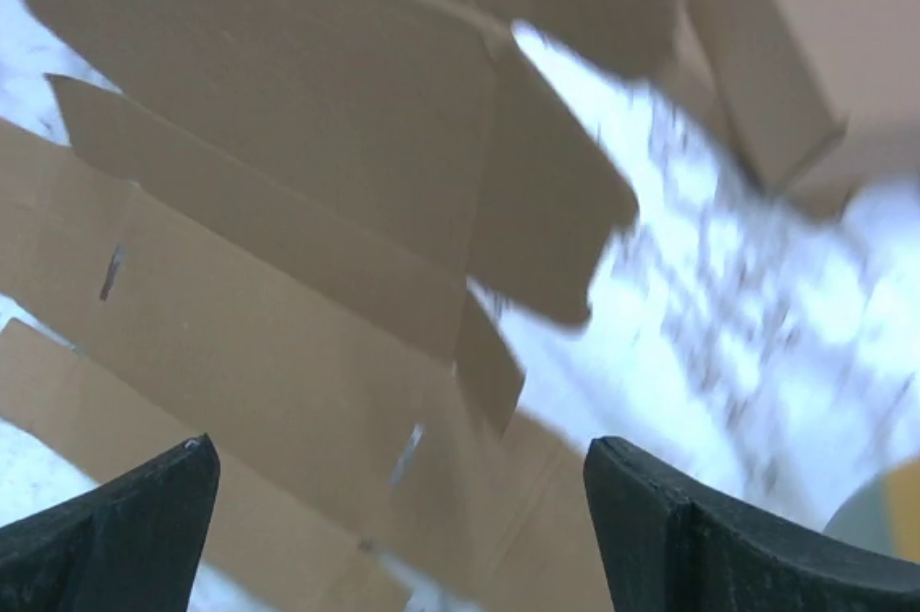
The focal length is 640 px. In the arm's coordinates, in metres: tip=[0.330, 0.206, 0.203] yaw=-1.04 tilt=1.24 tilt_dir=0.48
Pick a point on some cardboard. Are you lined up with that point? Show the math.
Cardboard: at (290, 557)
Going straight down, the gripper lands at: (360, 526)
Gap right in the image ≈ -0.032 m
Gap up in the image ≈ -0.013 m
Image right, in the arm's axes = (cos(yaw), sin(yaw)) = (cos(-1.04), sin(-1.04)) = (0.506, -0.862)
Image up, in the arm's axes = (-sin(yaw), cos(yaw)) = (0.862, 0.506)
Move = gap right · image right + gap up · image up = -0.032 · (0.506, -0.862) + (-0.013) · (0.862, 0.506) = (-0.027, 0.021) m
Goal = tip + move = (0.330, 0.206) + (-0.027, 0.021) = (0.303, 0.227) m
Distance to move = √((-0.027)² + 0.021²) = 0.034 m
Lined up (within 0.02 m)? 0.034 ≥ 0.02, so no
